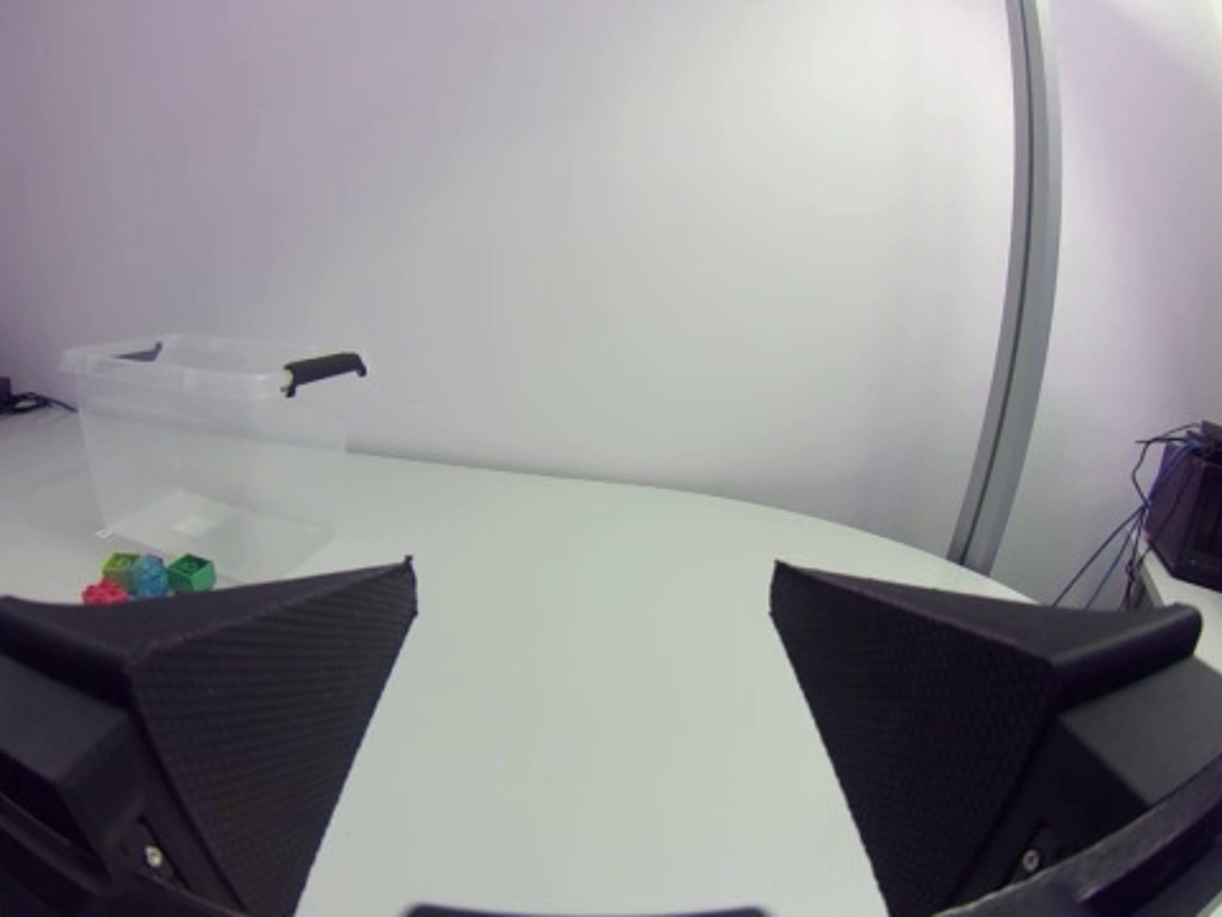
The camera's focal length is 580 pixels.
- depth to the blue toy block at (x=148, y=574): 332 millimetres.
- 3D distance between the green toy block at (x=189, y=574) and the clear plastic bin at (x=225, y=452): 109 millimetres.
